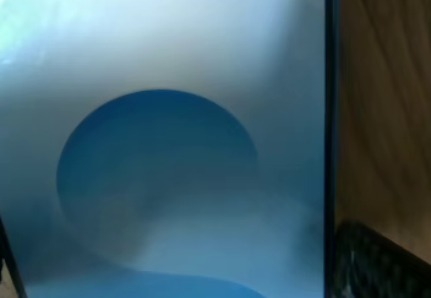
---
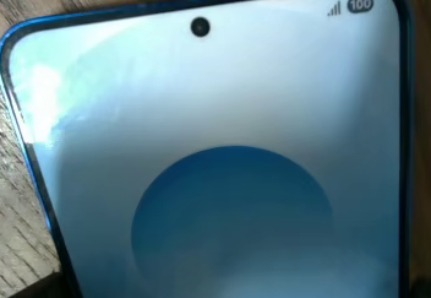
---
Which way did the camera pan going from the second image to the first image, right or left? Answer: right
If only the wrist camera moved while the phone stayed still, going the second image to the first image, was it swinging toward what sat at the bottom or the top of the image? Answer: the bottom
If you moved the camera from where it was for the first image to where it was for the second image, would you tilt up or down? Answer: up
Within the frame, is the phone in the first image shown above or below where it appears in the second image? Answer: above
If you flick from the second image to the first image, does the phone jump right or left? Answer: left
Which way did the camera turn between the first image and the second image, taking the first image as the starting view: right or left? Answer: left
